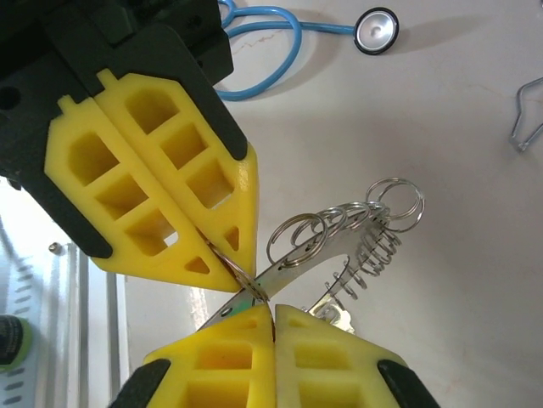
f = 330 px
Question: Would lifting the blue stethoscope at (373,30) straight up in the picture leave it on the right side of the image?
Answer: yes

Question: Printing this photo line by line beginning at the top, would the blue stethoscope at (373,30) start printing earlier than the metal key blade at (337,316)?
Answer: yes

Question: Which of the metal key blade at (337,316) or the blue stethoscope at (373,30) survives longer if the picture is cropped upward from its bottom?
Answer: the blue stethoscope

